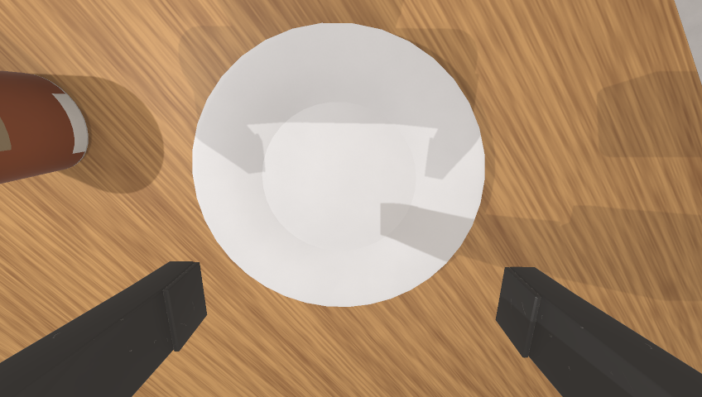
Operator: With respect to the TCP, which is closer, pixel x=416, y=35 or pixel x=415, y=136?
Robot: Pixel x=415, y=136.
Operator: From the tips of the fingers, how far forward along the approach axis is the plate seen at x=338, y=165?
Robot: 114 mm.
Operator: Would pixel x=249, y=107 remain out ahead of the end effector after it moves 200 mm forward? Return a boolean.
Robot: False
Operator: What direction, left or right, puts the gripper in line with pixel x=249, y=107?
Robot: Left.
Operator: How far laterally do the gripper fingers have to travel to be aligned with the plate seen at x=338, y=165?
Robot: Left: 10 mm.
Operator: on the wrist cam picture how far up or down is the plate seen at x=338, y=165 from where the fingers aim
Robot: Up: 28 mm.
